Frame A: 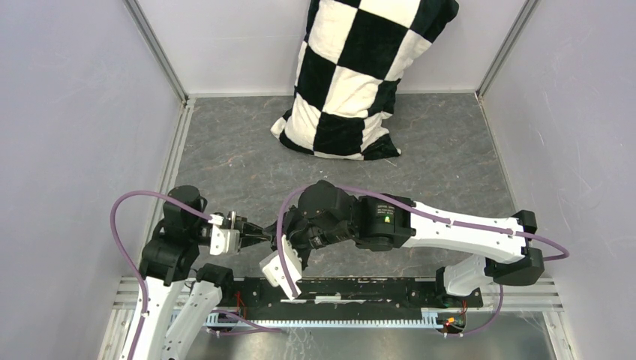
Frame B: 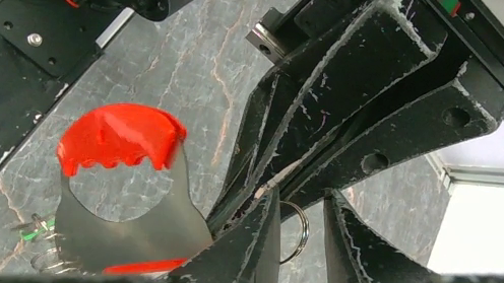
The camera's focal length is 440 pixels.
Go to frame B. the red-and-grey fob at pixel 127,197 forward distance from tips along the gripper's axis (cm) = 15.3
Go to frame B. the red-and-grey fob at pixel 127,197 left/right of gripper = left
